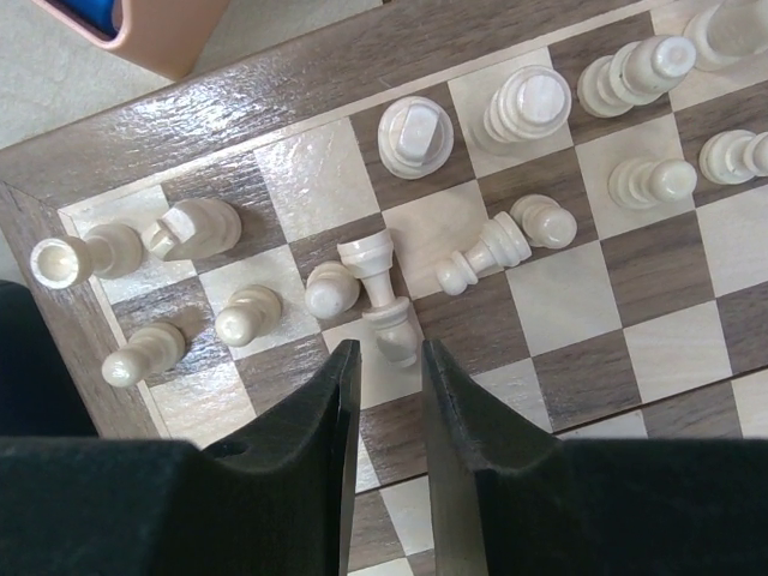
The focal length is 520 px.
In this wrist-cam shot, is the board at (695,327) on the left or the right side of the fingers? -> Right!
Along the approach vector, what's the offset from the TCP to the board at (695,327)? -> Looks like 15 mm.
